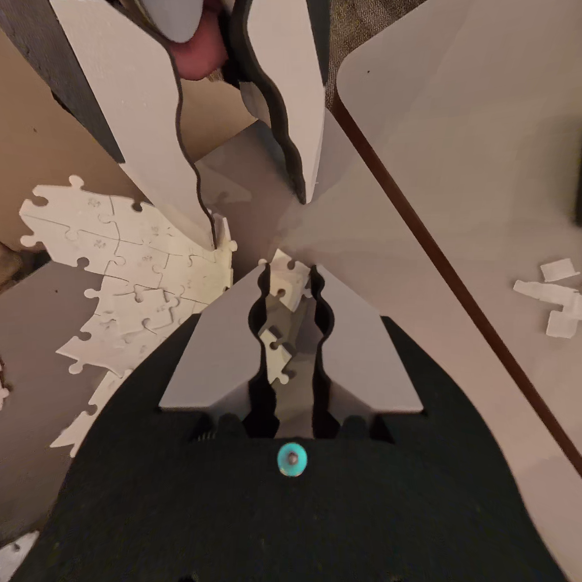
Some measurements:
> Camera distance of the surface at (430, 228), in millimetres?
Roughly 163mm.
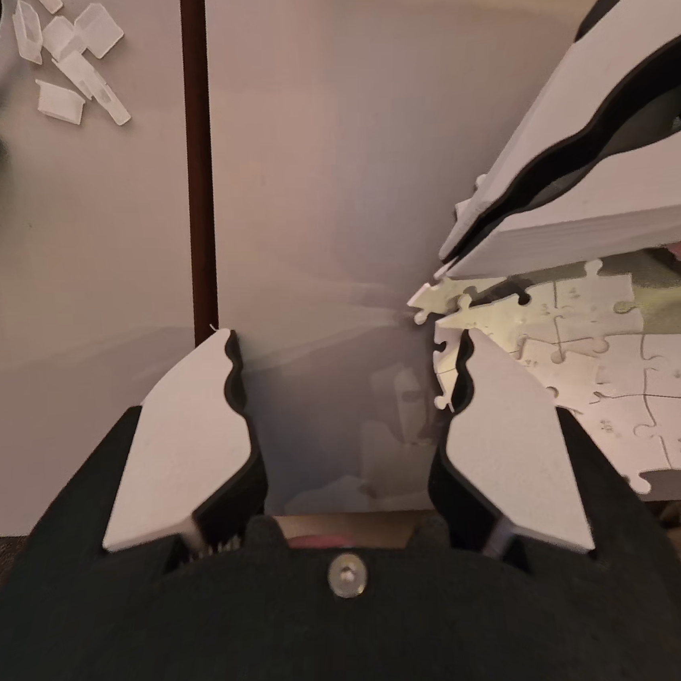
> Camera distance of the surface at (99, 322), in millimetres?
Roughly 153mm.
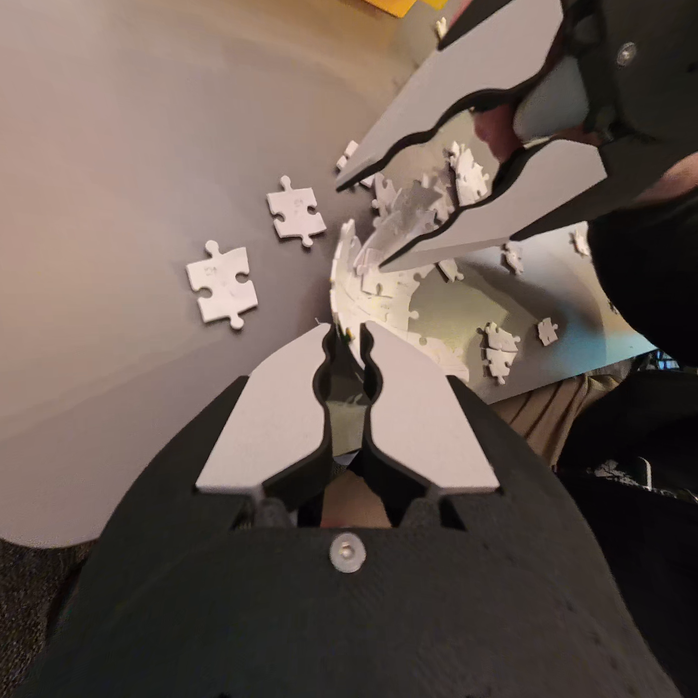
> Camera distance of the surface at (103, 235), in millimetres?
Roughly 115mm.
